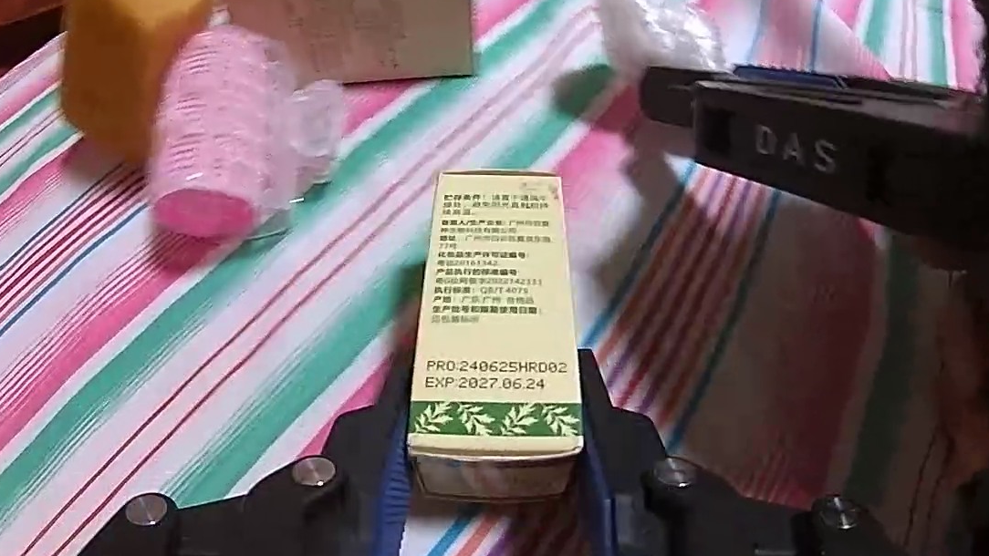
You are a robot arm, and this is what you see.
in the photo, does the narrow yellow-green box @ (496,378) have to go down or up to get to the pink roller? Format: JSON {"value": "up"}
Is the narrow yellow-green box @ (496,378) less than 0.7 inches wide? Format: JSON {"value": false}
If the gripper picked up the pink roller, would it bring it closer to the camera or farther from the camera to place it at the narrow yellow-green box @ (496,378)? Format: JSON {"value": "closer"}
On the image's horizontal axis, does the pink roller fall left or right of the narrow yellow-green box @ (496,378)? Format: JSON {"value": "left"}
